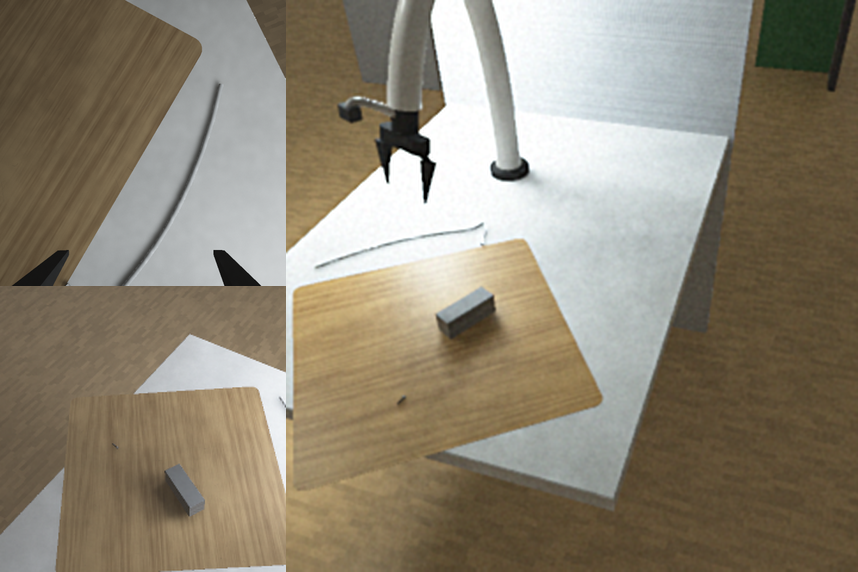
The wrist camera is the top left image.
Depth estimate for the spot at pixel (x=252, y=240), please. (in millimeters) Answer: It's about 260 mm away.
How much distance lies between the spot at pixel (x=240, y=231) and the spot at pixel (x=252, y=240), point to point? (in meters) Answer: I'd say 0.017 m.
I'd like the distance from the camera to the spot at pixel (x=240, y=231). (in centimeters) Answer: 26.2 cm.
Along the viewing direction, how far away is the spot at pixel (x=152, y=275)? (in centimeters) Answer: 26.3 cm or so.
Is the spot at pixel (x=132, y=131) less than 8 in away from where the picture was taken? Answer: no
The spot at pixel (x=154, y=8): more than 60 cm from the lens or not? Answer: no
